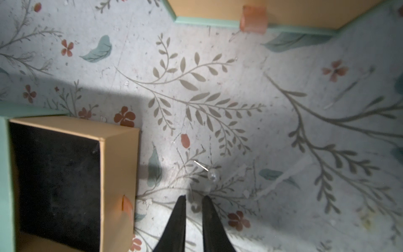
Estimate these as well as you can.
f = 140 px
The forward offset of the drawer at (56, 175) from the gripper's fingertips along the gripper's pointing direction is 1cm.
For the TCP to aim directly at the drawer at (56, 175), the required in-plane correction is 10cm left and 1cm up.
